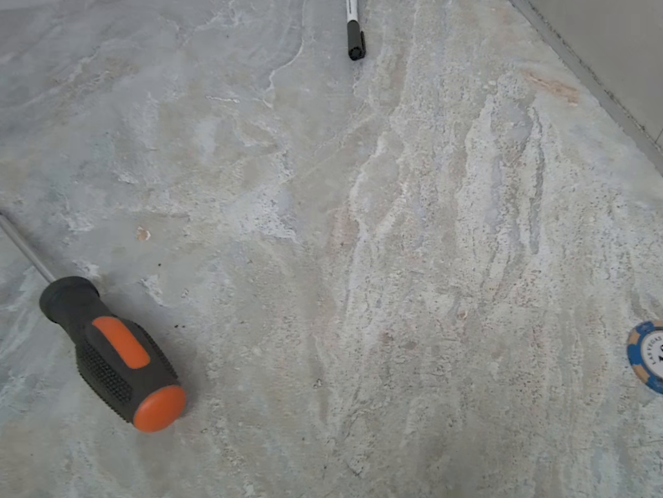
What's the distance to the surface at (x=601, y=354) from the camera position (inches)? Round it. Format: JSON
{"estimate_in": 8}
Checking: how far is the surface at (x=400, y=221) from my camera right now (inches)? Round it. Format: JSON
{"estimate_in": 10}
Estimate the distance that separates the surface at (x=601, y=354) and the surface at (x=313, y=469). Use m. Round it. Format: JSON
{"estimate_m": 0.15}
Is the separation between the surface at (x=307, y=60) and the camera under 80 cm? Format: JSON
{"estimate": true}
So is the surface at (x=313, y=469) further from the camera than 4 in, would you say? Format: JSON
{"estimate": true}
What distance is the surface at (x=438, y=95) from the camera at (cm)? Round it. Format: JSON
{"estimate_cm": 33}
